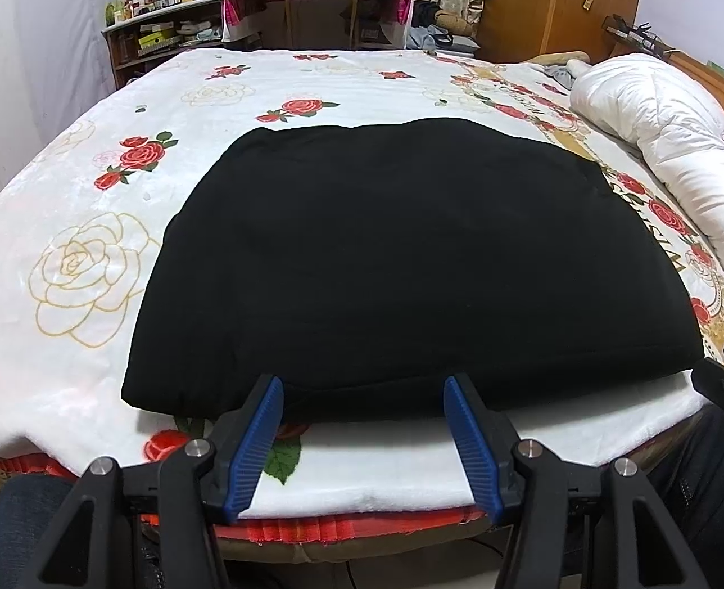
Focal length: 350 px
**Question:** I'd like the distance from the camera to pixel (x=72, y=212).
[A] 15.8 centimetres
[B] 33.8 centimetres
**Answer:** B

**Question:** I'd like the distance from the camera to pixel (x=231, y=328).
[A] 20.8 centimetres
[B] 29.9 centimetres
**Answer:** A

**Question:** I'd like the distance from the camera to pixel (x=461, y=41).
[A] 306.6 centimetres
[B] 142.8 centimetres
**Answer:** B

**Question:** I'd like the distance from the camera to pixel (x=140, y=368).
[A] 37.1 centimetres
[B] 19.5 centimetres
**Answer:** B

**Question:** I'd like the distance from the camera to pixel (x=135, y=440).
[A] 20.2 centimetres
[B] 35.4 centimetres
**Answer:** A

